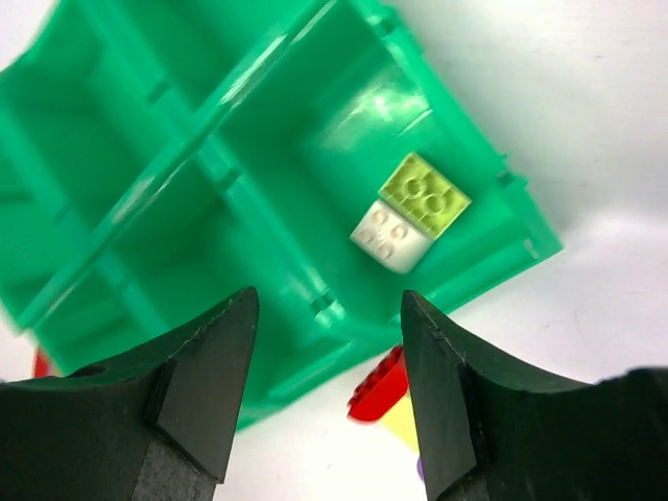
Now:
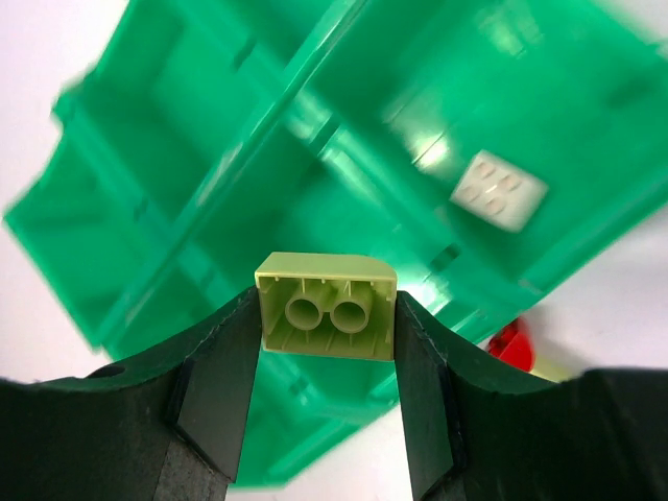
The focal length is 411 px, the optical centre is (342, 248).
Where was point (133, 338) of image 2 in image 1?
[57, 321]
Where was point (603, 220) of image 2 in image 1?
[463, 283]
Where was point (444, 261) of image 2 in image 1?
[321, 305]
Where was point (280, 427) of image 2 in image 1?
hidden
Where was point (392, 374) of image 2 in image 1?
[289, 379]
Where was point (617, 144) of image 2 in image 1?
[495, 209]
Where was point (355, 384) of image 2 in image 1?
[253, 386]
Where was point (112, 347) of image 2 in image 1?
[35, 329]
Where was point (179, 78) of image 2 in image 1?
[114, 74]
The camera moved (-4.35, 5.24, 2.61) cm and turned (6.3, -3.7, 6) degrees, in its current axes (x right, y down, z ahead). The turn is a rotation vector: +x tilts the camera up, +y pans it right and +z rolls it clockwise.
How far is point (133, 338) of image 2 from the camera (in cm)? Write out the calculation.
In image 1: (57, 321)
Lens distortion: small
Without the rotation = (57, 321) rotated by (-6.3, 3.7, -6) degrees = (98, 393)
Parallax in y = 393 - 338 = 55 px
Pixels from centre = 393 - 248 = 145 px
Depth = (focal length · move down - pixels from centre · move ahead) / parallax = (411 · 5.24 - 145 · 2.61) / 55 = (2153.64 - 378.45) / 55 = 1775.19 / 55 = 32.3 cm
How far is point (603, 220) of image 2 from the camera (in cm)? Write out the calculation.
In image 1: (463, 283)
Lens distortion: small
Without the rotation = (463, 283) rotated by (-6.3, 3.7, -6) degrees = (500, 316)
Parallax in x = 500 - 603 = -103 px
Pixels from centre = 500 - 342 = 158 px
Depth = (focal length · move right - pixels from centre · move ahead) / parallax = (411 · (-4.35) - 158 · 2.61) / (-103) = (-1787.85 - 412.38) / (-103) = -2200.23 / (-103) = 21.4 cm
